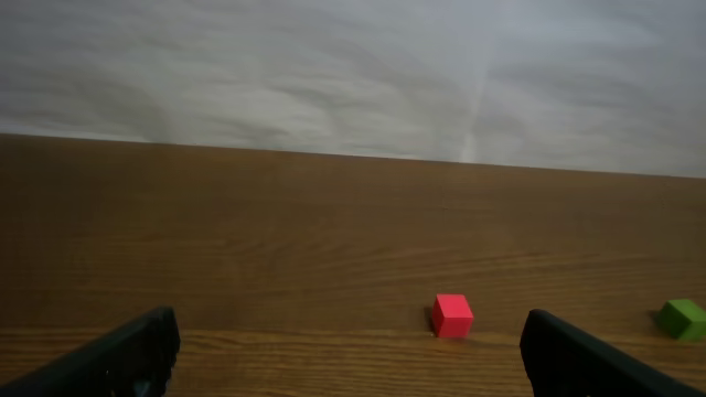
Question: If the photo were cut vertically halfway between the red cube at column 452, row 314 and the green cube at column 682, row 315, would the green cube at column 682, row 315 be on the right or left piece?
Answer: right

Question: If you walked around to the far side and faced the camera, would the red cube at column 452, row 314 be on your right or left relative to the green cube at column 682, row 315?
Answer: right

